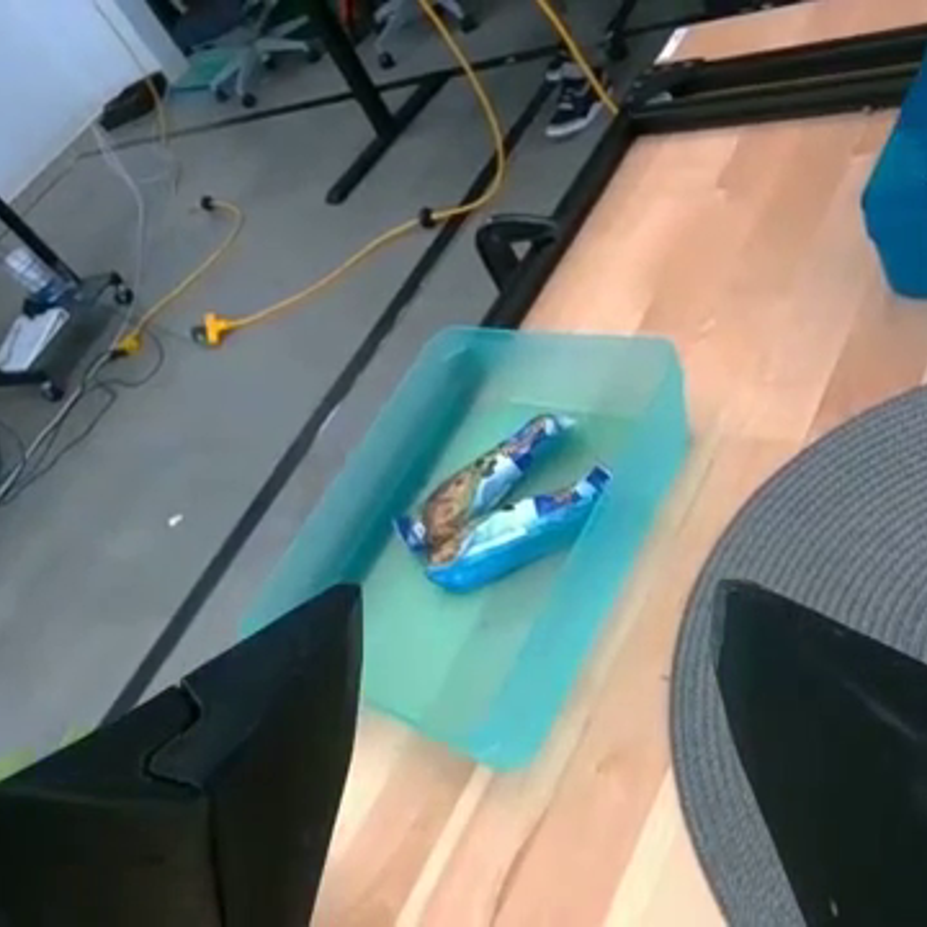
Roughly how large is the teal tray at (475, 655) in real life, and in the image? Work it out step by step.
Real span ≈ 25.9 cm
Edge pixels: (378, 709), (586, 335)
Span in the image = √((586 − 378)² + (709 − 335)²) = 428 px
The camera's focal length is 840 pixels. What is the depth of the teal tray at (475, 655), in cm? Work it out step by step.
Distance from the camera = focal length × real span ÷ span in the image = 840 × 25.9 ÷ 428 = 50.8 cm
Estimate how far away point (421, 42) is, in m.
3.874
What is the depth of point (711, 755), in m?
0.385
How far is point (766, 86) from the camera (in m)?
0.688
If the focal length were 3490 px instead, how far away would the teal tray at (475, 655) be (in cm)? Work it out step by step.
Distance from the camera = focal length × real span ÷ span in the image = 3490 × 25.9 ÷ 428 = 211.2 cm
